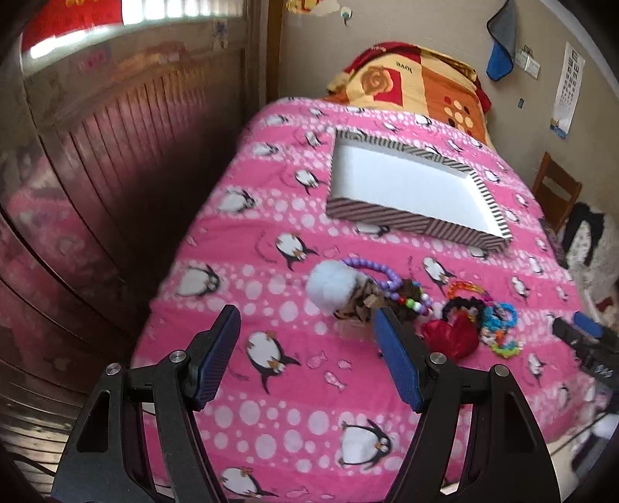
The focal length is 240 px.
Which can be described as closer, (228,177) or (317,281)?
(317,281)

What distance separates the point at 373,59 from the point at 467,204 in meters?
0.575

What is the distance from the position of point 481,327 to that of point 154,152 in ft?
1.777

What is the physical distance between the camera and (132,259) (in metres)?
0.305

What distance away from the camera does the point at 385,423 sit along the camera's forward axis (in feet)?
0.563

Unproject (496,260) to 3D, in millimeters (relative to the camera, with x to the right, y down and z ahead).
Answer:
(320, 13, 309)

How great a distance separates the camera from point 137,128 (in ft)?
0.833

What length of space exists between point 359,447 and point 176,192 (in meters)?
0.499

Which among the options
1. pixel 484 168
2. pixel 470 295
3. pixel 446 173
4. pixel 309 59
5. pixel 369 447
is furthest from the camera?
pixel 309 59

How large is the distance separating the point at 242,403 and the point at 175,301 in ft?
0.417

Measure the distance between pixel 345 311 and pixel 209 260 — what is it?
0.169 m

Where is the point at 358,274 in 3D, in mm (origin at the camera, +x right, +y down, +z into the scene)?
(41, 16, 183)

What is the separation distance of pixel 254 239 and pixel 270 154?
18.9 cm

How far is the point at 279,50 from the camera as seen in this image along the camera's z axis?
2.086ft

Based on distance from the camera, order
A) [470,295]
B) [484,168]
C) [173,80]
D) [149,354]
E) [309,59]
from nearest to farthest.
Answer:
[149,354] < [470,295] < [173,80] < [484,168] < [309,59]

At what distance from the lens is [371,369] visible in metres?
0.205

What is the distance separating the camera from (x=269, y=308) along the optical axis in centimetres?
23.5

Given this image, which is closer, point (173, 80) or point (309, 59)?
point (173, 80)

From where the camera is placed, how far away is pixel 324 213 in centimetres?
32.8

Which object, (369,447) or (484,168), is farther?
(484,168)

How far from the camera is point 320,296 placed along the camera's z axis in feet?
0.625

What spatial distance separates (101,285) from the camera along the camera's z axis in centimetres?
23.5

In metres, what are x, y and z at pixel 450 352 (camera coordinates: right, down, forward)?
(0.150, 0.103, 0.200)
